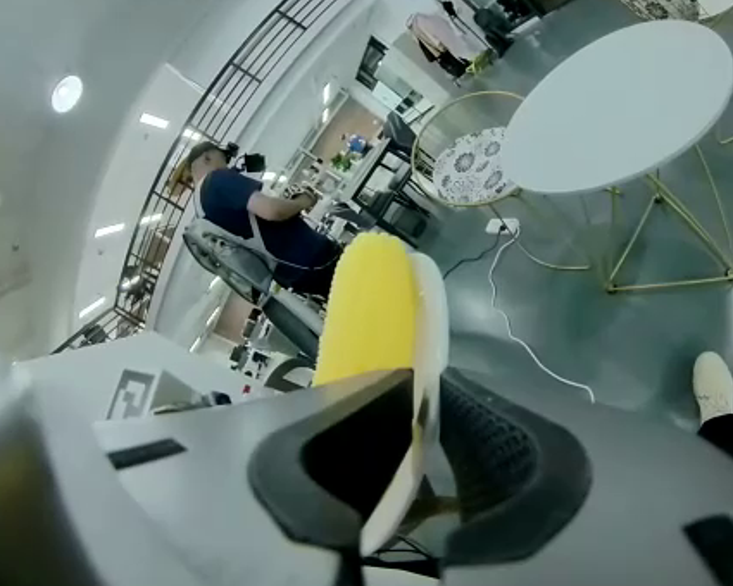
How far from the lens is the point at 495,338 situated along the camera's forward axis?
41.54 inches

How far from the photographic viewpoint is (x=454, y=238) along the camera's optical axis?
1.705 m

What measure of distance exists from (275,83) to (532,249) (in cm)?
476.7

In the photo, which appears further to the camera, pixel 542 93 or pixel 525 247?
pixel 525 247

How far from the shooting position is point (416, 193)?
2.450 meters

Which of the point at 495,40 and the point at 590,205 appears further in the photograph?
the point at 495,40

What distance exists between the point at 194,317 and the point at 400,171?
6.207m

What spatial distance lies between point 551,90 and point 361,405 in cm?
71.2

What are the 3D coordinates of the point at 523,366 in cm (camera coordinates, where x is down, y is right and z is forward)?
(30.2, 57.9, 87.4)

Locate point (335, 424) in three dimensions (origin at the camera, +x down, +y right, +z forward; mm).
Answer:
(37, -10, 74)

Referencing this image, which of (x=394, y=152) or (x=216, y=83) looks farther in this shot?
(x=216, y=83)

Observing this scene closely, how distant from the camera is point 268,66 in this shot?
138.94 inches

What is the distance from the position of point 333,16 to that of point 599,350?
575.9 centimetres

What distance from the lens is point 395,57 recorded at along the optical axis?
12.524ft

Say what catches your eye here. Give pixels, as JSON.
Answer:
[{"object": "corn", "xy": [364, 309]}]

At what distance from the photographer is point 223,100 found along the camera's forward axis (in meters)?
3.682

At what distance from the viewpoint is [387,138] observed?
1.930 metres

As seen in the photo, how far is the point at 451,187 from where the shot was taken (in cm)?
87.7
